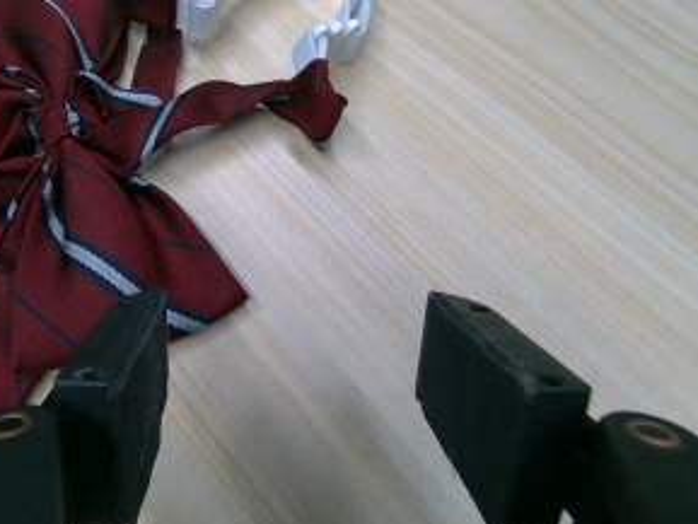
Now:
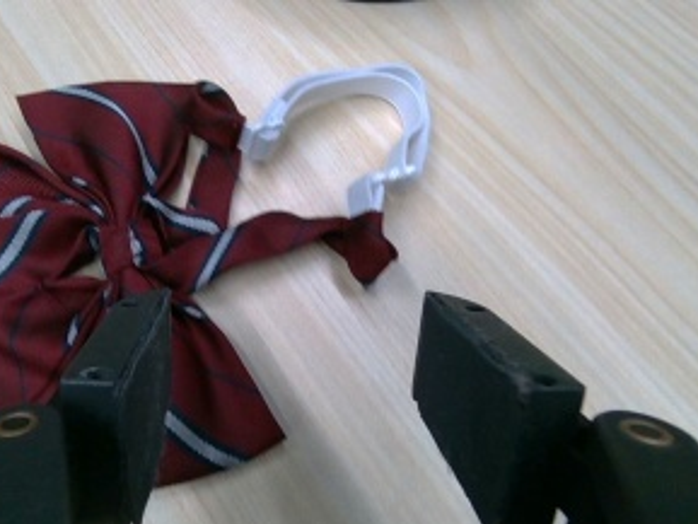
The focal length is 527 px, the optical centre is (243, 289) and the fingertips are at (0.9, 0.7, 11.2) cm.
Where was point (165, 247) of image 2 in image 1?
[104, 118]
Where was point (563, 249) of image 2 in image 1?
[523, 100]
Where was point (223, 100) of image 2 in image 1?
out of view
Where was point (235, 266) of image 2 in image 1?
[179, 133]
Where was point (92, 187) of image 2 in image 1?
[25, 70]
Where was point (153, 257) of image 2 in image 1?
[91, 127]
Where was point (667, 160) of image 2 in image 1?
[620, 9]
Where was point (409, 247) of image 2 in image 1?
[361, 107]
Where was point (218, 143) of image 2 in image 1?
[156, 25]
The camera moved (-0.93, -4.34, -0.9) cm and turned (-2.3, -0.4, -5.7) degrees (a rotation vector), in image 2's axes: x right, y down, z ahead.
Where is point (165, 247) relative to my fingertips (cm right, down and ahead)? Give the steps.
Match in image 1: (104, 118)
Lens distortion: small
Without the rotation = (104, 118) rotated by (2.3, 0.4, 5.7) degrees = (125, 82)
Shift in y = 82 − 247 = -165 px
Pixels from centre = 82 − 289 = -207 px
Depth = (focal length × move down − pixels from centre × move ahead) ÷ shift = (527 × (-4.34) − (-207) × (-0.9)) ÷ (-165) = (-2287.18 − 186.3) ÷ (-165) = -2473.48 ÷ (-165) = 15.0 cm
Right of the camera = (x − centre x) × depth ÷ focal length = (165 − 243) × 15.0 ÷ 527 = -2.2 cm
Down from the camera = (y − centre y) × depth ÷ focal length = (247 − 289) × 15.0 ÷ 527 = -1.2 cm
From the fingertips = (right, down, depth) − fingertips = (-2.2, -1.2, 15.0) − (0.9, 0.7, 11.2) = (-3.1, -1.9, 3.8) cm
Between the fingers? no
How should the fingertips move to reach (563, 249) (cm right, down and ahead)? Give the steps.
Match in image 1: (523, 100)
Lens distortion: small
Without the rotation = (523, 100) rotated by (2.3, 0.4, 5.7) degrees = (551, 105)
Shift in y = 105 − 249 = -144 px
Pixels from centre = 105 − 289 = -184 px
Depth = (focal length × move down − pixels from centre × move ahead) ÷ shift = (527 × (-4.34) − (-184) × (-0.9)) ÷ (-144) = (-2287.18 − 165.6) ÷ (-144) = -2452.78 ÷ (-144) = 17.0 cm
Right of the camera = (x − centre x) × depth ÷ focal length = (563 − 243) × 17.0 ÷ 527 = 10.3 cm
Down from the camera = (y − centre y) × depth ÷ focal length = (249 − 289) × 17.0 ÷ 527 = -1.3 cm
From the fingertips = (right, down, depth) − fingertips = (10.3, -1.3, 17.0) − (0.9, 0.7, 11.2) = (9.4, -2.0, 5.8) cm
Between the fingers? no
